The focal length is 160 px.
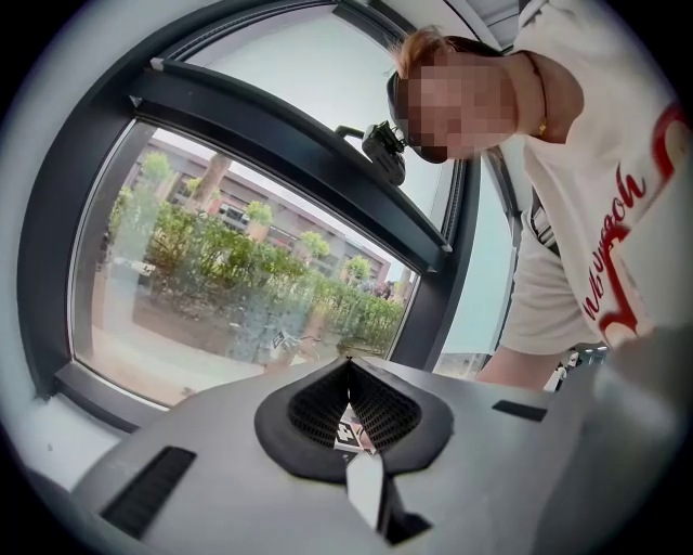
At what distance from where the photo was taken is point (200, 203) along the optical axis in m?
0.241

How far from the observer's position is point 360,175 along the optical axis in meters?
0.281

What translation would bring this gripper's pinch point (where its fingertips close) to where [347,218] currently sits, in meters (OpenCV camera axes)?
(-0.010, -0.177, 0.241)

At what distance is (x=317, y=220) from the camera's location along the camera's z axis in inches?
13.90

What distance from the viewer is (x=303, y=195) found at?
1.016 ft

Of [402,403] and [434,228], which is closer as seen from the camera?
[402,403]

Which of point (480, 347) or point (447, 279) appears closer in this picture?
point (447, 279)

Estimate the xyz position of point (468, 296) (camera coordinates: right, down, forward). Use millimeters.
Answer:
(638, 118, 753)

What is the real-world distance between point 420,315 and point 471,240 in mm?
291

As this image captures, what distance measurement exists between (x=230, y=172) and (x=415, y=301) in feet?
1.898

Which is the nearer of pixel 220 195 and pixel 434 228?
pixel 220 195

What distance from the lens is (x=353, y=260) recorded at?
41.4cm

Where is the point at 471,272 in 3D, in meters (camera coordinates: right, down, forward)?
(0.649, -0.008, 0.743)

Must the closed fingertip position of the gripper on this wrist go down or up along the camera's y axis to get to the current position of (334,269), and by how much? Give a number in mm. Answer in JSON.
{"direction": "up", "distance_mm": 65}

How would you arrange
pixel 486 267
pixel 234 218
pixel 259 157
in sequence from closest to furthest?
pixel 259 157 < pixel 234 218 < pixel 486 267

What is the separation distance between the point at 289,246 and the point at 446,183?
0.564 metres

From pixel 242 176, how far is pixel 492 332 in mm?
2010

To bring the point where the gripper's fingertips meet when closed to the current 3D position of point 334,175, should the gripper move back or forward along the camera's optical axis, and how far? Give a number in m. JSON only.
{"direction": "forward", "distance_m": 0.148}

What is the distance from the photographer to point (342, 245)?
0.393m

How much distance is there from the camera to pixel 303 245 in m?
0.352

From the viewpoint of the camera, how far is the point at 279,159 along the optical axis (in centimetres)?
22.2

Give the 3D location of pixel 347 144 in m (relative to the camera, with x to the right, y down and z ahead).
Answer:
(-0.002, -0.231, 0.248)

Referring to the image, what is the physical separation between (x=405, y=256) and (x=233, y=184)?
443 mm

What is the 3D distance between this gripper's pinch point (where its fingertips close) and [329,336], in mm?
332

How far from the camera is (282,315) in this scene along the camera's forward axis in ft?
1.164

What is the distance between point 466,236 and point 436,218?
0.358ft

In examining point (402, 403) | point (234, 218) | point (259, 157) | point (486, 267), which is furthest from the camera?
point (486, 267)
